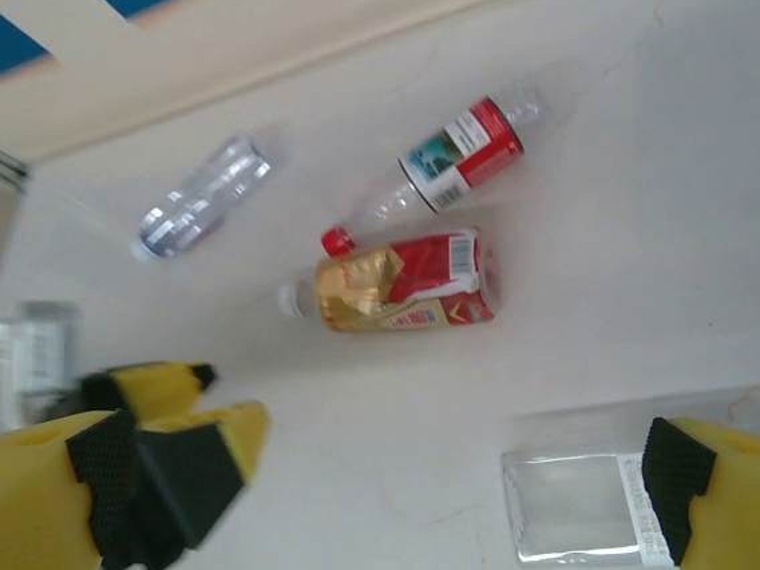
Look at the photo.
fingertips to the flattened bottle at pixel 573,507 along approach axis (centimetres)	16.7
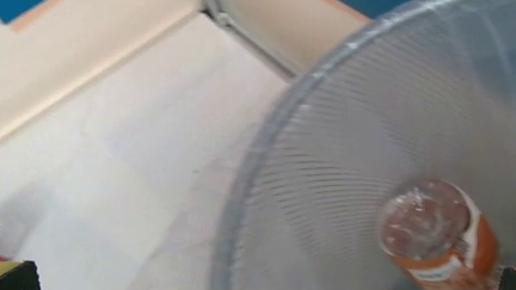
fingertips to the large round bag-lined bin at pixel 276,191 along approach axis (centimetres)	8.7
